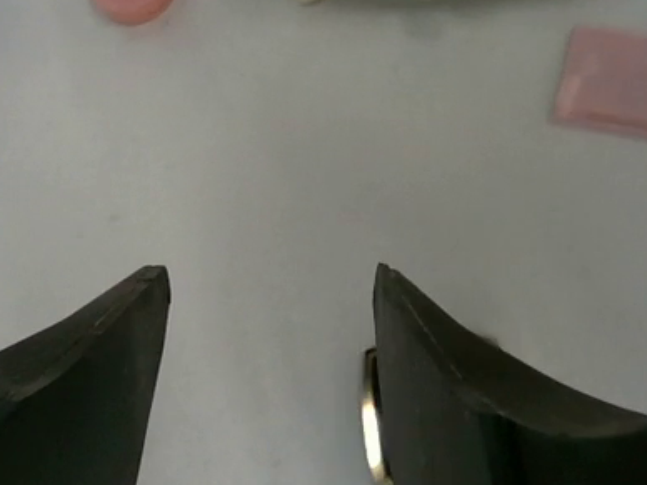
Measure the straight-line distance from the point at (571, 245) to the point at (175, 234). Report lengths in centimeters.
Approx. 20.8 centimeters

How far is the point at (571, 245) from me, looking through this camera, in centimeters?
Approx. 32.1 centimeters

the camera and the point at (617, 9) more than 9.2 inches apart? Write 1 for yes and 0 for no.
1

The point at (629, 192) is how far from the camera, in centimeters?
Approx. 32.0 centimeters

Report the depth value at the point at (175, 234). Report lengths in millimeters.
Approx. 366 millimeters

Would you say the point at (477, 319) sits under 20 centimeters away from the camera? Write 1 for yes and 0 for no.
0

